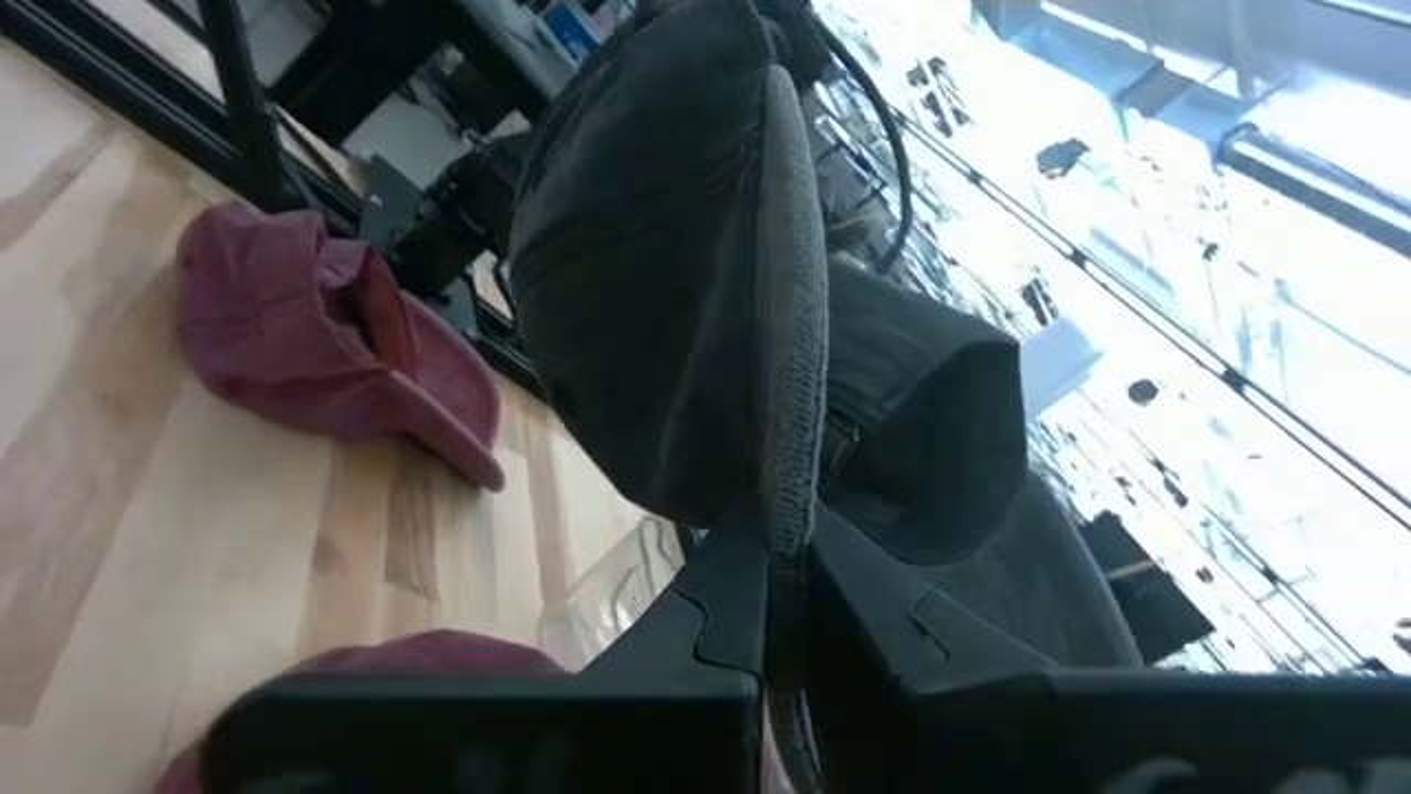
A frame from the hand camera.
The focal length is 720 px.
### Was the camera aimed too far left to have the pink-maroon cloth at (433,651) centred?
no

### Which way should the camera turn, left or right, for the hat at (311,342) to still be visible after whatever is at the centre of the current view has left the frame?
left

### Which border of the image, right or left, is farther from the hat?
right

